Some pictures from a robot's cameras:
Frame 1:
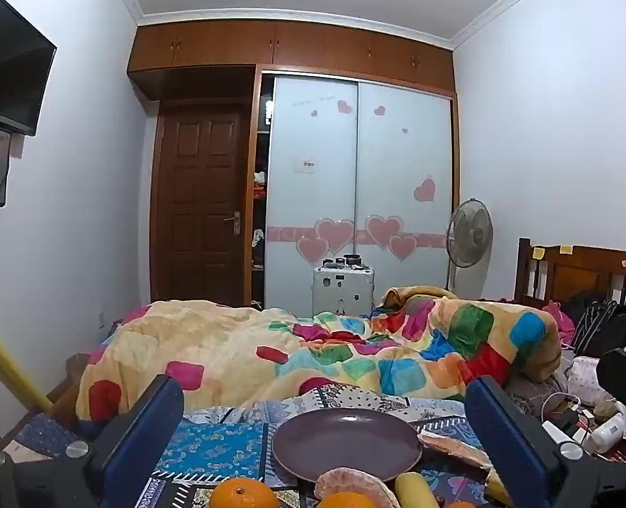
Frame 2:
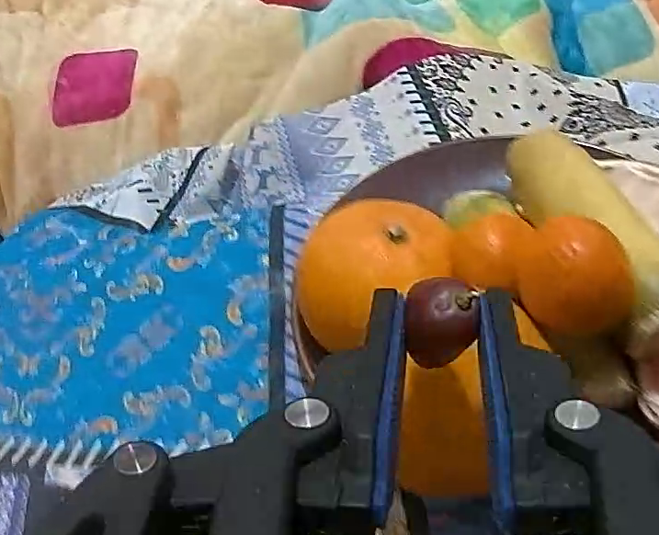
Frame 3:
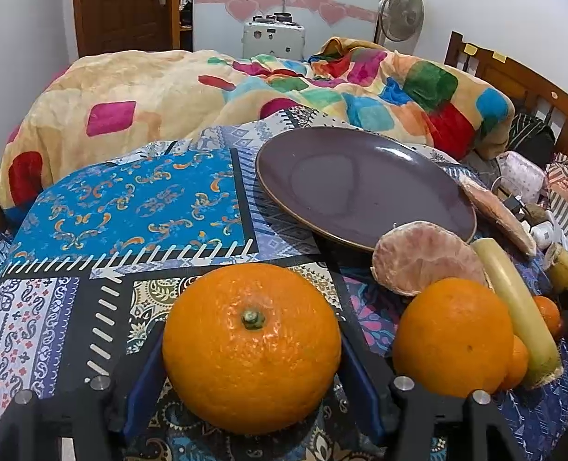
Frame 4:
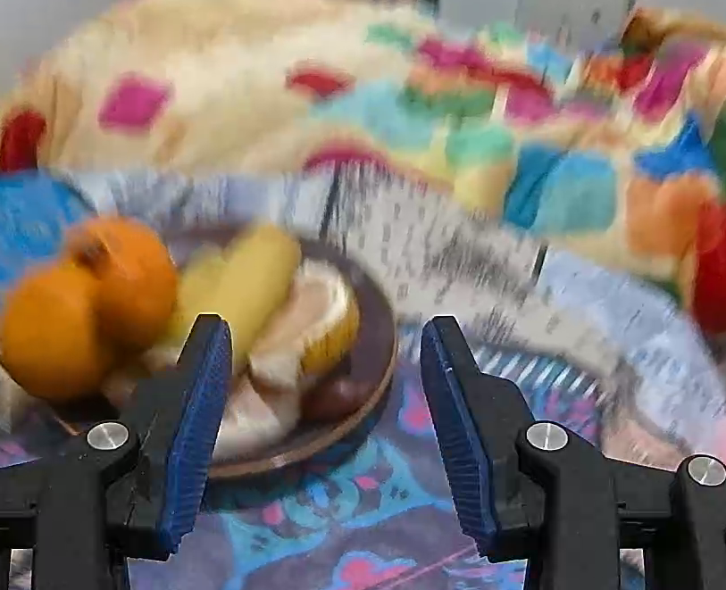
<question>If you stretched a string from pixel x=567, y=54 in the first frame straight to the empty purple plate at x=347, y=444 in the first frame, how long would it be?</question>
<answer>around 198 cm</answer>
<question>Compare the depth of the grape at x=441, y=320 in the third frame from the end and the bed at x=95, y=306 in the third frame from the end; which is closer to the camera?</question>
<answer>the grape</answer>
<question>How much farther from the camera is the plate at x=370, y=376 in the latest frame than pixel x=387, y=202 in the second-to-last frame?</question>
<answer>4 cm</answer>
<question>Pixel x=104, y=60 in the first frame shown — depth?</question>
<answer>around 164 cm</answer>
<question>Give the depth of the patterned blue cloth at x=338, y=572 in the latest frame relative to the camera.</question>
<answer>around 21 cm</answer>
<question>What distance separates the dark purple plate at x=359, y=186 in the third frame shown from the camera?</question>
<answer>around 24 cm</answer>
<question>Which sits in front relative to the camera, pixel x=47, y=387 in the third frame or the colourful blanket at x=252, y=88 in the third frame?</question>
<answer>pixel x=47, y=387 in the third frame</answer>
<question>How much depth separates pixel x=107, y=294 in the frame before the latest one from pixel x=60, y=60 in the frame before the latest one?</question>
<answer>around 135 cm</answer>
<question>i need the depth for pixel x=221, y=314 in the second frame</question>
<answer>around 26 cm</answer>
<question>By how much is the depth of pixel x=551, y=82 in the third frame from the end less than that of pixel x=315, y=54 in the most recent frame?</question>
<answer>32 cm</answer>
